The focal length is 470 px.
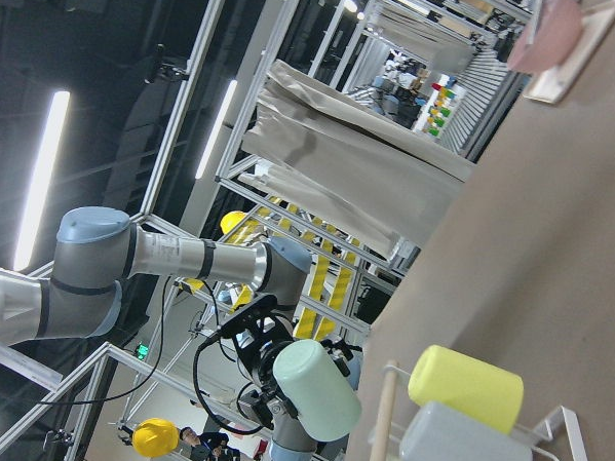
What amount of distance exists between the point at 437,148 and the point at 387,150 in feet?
0.666

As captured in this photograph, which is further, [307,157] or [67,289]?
[307,157]

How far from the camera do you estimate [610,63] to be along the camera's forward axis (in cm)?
81.5

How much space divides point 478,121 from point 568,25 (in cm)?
93.1

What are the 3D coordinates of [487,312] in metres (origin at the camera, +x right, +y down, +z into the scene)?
(0.300, 0.137, 0.791)

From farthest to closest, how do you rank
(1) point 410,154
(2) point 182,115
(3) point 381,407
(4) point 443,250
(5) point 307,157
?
(5) point 307,157, (1) point 410,154, (2) point 182,115, (4) point 443,250, (3) point 381,407

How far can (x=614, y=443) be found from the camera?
395 mm

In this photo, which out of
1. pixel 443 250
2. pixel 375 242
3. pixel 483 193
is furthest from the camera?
pixel 375 242

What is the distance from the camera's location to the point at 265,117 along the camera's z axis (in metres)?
2.113

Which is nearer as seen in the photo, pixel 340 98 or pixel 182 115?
pixel 182 115

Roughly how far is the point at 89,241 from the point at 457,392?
68.0 centimetres

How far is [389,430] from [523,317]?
0.329 meters

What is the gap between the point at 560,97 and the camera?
3.187 feet

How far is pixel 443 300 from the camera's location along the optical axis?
41.53 inches

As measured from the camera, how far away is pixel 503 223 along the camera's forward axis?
0.929 metres

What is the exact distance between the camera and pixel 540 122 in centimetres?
102.2

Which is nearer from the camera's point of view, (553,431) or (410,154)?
(553,431)

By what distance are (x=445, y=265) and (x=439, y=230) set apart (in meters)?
0.277

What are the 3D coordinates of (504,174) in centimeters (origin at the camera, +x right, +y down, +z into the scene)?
(45.3, -13.0, 108.8)

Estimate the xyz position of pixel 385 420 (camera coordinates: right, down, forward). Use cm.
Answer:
(7.2, 17.4, 43.4)

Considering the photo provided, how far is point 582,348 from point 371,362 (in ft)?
3.199

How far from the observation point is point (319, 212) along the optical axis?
8.134 feet

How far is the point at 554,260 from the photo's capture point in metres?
0.656
